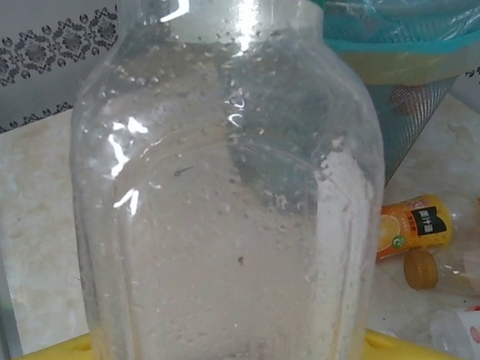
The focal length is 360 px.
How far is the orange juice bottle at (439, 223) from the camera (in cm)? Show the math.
True span ~ 5.5 cm
Edges: (433, 195), (444, 244)
Span in pixels = sqrt((444 - 433)**2 + (244 - 195)**2) = 50 px
Distance from the camera = focal length * true span / span in pixels = 360 * 5.5 / 50 = 39.6 cm
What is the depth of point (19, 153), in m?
0.54
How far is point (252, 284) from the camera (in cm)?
6.7
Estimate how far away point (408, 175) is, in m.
0.49
